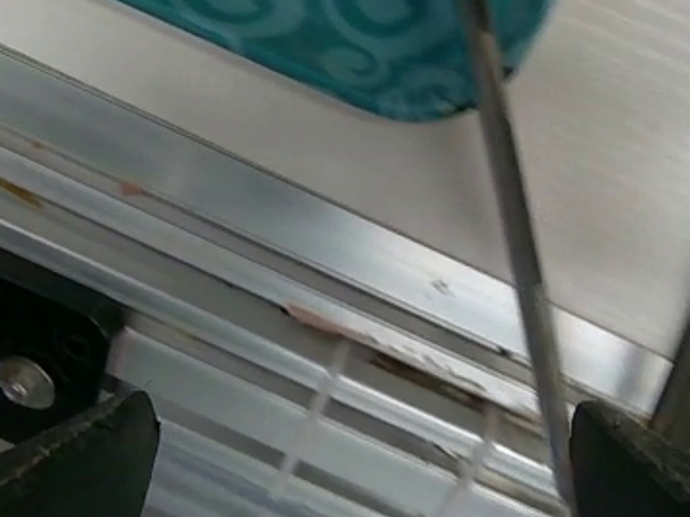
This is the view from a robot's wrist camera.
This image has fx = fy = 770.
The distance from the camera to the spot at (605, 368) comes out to 0.204 m.
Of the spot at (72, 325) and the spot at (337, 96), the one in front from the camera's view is the spot at (337, 96).
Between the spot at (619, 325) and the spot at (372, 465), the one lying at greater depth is the spot at (372, 465).
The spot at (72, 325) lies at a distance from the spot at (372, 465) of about 0.105 m.
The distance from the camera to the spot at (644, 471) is 0.084 m.
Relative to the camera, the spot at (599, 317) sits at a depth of 0.196 m.
